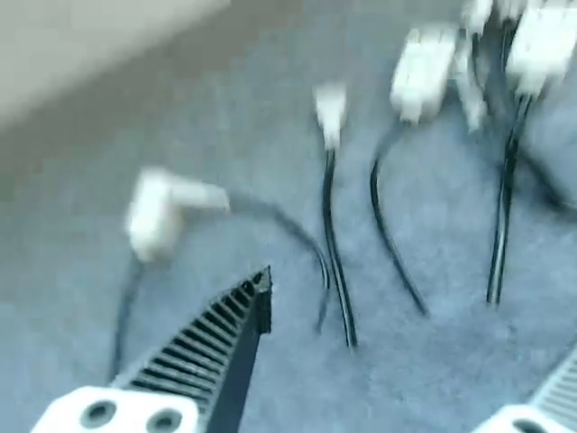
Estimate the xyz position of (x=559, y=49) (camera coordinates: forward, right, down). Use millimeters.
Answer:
(201, 134, -83)

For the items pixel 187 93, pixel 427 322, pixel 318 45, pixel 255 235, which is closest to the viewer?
pixel 427 322

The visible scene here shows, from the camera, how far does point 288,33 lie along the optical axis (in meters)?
0.282

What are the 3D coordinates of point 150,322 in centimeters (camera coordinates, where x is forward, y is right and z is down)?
(24.9, -8.4, 6.5)

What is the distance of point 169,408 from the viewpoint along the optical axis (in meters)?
0.074

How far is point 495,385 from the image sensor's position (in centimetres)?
17.0

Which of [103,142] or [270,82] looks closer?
[270,82]

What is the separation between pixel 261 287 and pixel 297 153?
0.458 feet

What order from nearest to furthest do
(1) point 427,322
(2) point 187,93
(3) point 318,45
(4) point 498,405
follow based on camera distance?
1. (4) point 498,405
2. (1) point 427,322
3. (3) point 318,45
4. (2) point 187,93

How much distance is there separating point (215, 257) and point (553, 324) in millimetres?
173

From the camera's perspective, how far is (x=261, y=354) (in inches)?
8.41

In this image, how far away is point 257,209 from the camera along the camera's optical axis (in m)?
0.244

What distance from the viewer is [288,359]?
0.207 meters

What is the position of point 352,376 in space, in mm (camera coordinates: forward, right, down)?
(193, 31, 75)

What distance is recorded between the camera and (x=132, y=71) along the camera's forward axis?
33.7cm

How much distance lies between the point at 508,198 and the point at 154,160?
225 millimetres

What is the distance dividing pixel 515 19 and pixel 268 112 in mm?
147

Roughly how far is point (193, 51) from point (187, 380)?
28.5 cm

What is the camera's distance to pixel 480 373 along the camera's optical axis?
0.570 feet

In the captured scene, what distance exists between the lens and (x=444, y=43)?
22.6 cm

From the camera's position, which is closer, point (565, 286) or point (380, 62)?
point (565, 286)

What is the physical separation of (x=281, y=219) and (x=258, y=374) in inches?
3.32

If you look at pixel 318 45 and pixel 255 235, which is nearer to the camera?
pixel 255 235
